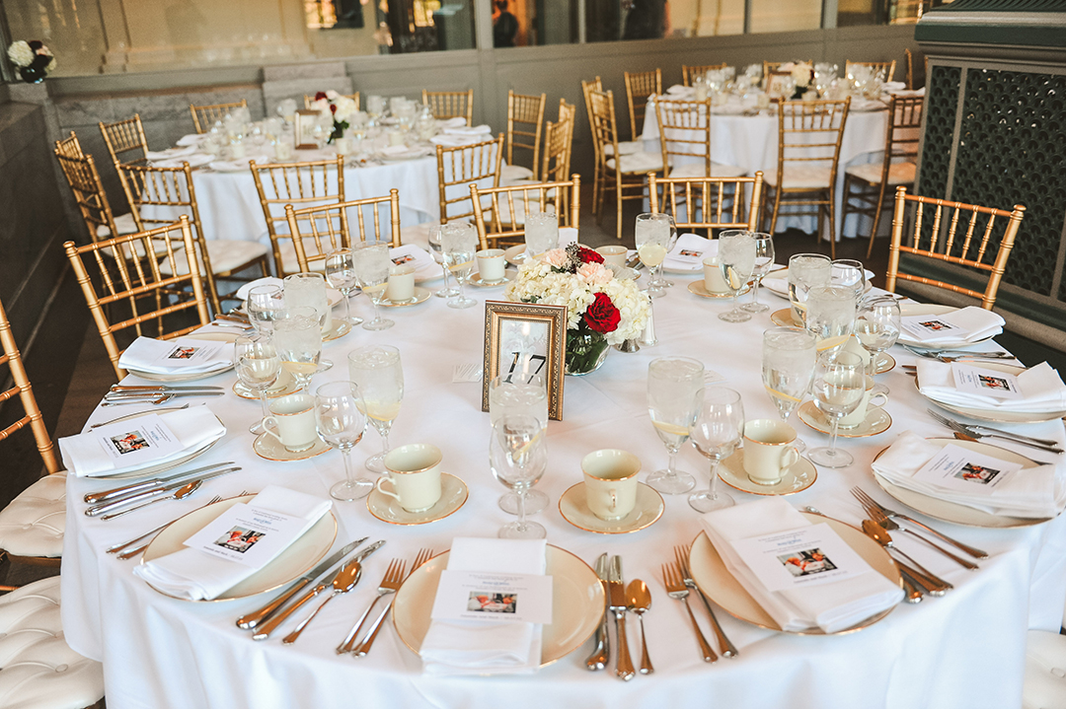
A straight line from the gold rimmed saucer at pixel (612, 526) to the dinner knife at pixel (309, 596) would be 1.3 feet long.
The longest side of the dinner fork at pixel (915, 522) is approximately 0.7 feet.
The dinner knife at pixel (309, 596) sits 4.4 feet from the camera.
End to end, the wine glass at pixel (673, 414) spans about 0.6 feet.
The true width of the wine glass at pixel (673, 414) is 0.2 feet.
